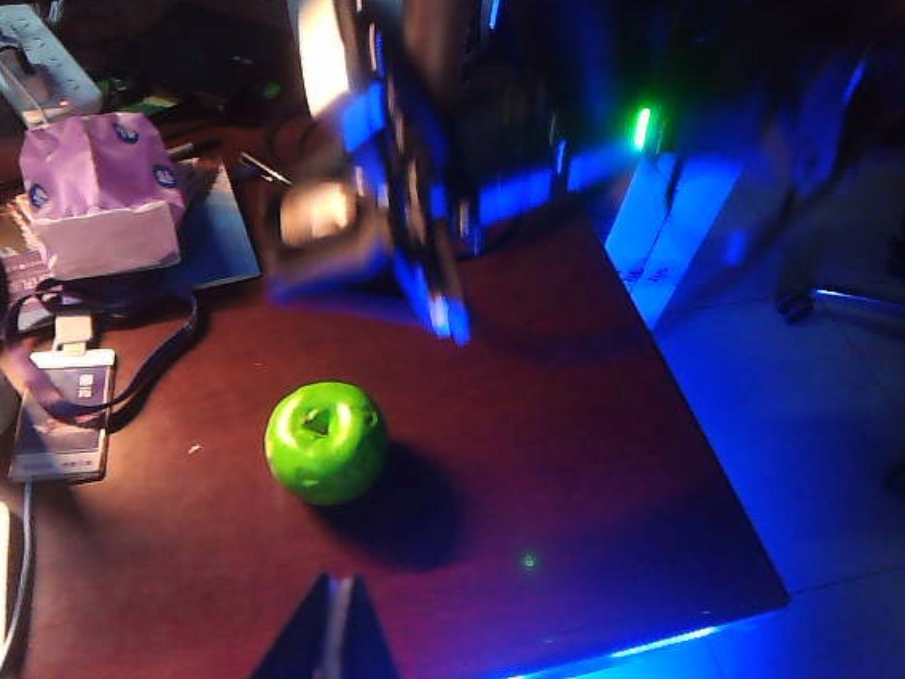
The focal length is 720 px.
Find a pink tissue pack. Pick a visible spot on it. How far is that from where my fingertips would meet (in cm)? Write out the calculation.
Where the fingertips would meet: pixel (337, 588), depth ≈ 9.5 cm
Pink tissue pack: pixel (102, 184), depth ≈ 55.3 cm
Ahead = object depth − fingertip depth = 55.3 − 9.5 = 45.8 cm
Right of the fingertips ≈ -22.4 cm
Down from the fingertips ≈ -12.5 cm
Straight-line distance = √(ahead² + right² + down²) = √(45.8² + (-22.4)² + (-12.5)²) = 52.5 cm
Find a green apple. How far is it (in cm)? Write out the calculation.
Pixel: (325, 439)
Edges: (325, 381), (325, 504)
Size in pixels = 504 − 381 = 123 px
Physical size ≈ 8.0 cm
Depth = focal length × physical size / size in pixels = 720 × 8.0 / 123 = 46.8 cm
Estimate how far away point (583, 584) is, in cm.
48.6
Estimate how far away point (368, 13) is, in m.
0.316
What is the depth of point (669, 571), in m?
0.495
